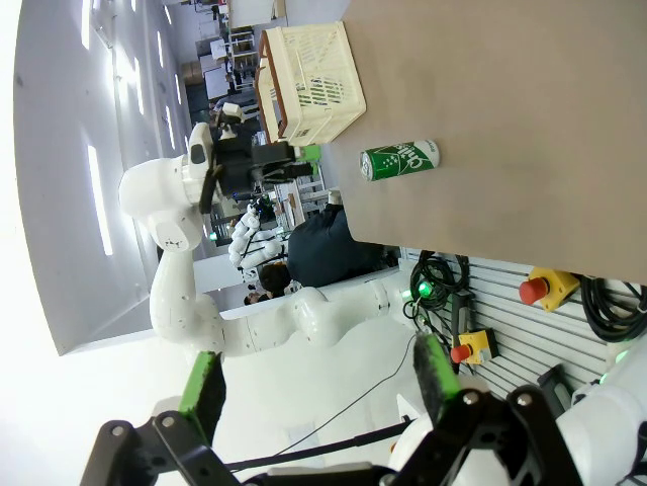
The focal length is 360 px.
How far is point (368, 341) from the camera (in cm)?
190.6
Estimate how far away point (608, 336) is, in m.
0.402
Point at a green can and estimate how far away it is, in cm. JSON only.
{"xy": [382, 162], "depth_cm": 57.6}
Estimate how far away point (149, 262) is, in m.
4.385
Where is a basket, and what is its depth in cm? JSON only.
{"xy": [306, 83], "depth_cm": 78.1}
